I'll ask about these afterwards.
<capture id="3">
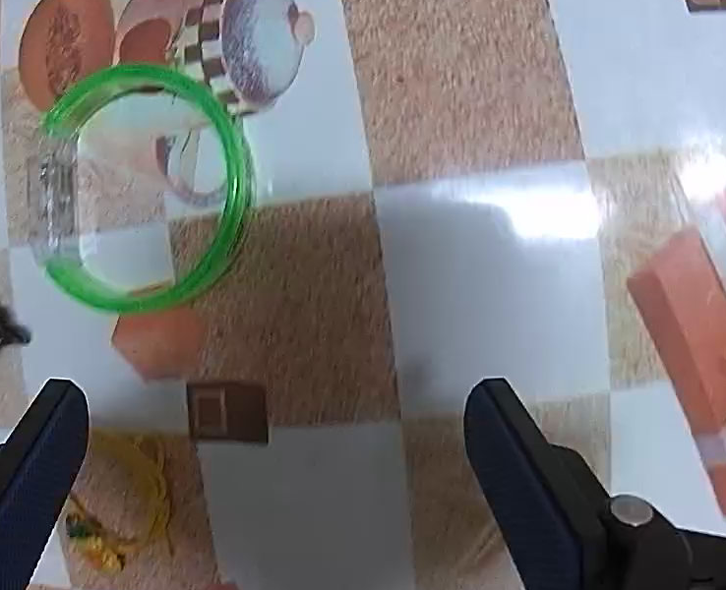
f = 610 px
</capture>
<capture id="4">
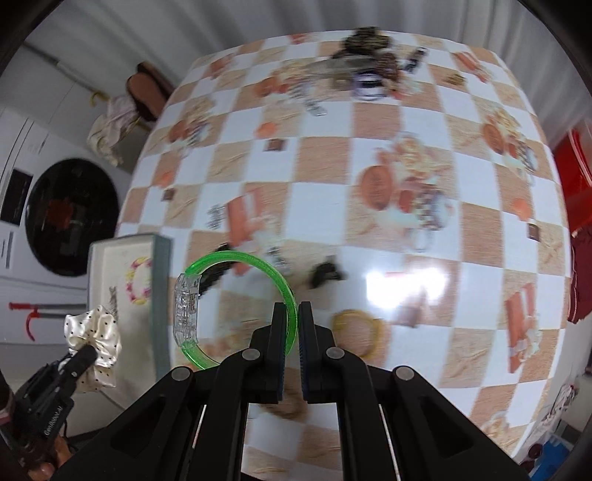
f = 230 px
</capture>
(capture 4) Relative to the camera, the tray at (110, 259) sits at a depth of 327 mm.
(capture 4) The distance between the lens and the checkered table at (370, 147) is 233 mm.
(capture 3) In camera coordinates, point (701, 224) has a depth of 160 mm.
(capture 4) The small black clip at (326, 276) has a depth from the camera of 224 mm.
